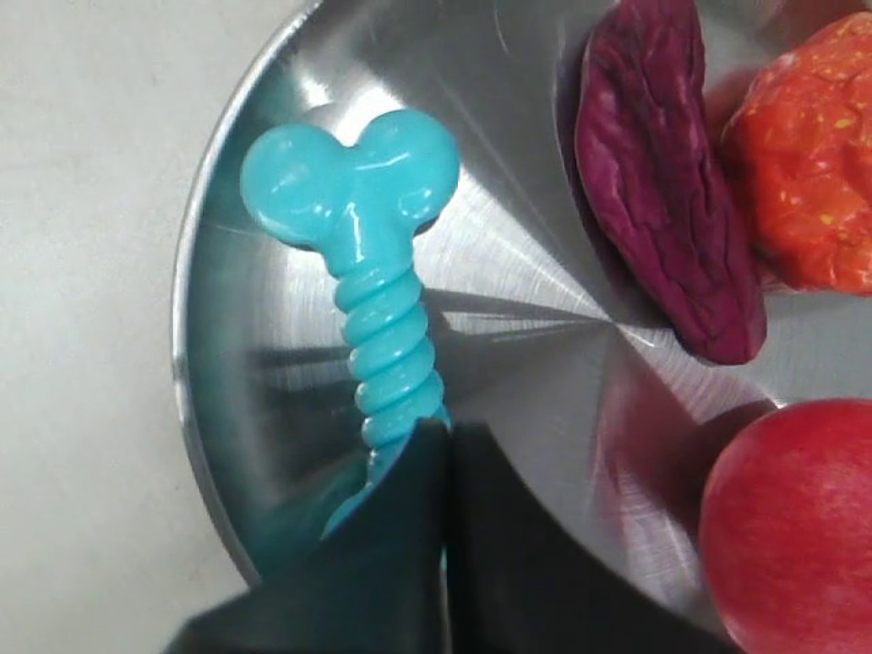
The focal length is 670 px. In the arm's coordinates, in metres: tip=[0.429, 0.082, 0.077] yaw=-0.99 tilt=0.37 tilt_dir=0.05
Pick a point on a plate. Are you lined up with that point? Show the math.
Plate: pixel (609, 421)
Where the gripper would land: (395, 416)
Gap right in the picture ~ 0.074 m
Gap up in the picture ~ -0.009 m
Picture right, in the arm's axes = (cos(yaw), sin(yaw)) = (cos(-0.99), sin(-0.99)) = (0.549, -0.836)
Picture up, in the arm's axes = (-sin(yaw), cos(yaw)) = (0.836, 0.549)
Move = gap right * picture right + gap up * picture up = 0.074 * (0.549, -0.836) + (-0.009) * (0.836, 0.549) = (0.033, -0.067) m
Target = tip + move = (0.429, 0.082) + (0.033, -0.067) = (0.462, 0.015) m
Distance to move = sqrt(0.033**2 + (-0.067)**2) = 0.075 m
Lined up (within 0.02 m)? 0.075 >= 0.02, so no
